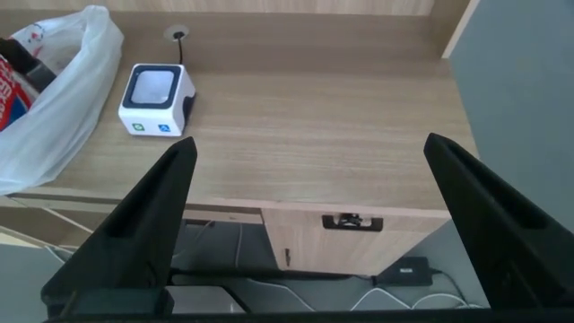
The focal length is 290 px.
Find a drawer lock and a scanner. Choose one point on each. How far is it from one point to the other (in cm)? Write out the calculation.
Drawer lock: at (345, 220), depth ≈ 49.0 cm
Scanner: at (158, 99), depth ≈ 47.6 cm
Gap across the image ≈ 36.7 cm
Depth gap = 49.0 - 47.6 = 1.4 cm
Total distance = sqrt(gap across the image^2 + depth gap^2) = sqrt(36.7^2 + 1.4^2) = 36.7 cm
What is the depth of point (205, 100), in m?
0.546
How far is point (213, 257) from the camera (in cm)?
108.2
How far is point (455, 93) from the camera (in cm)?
54.2
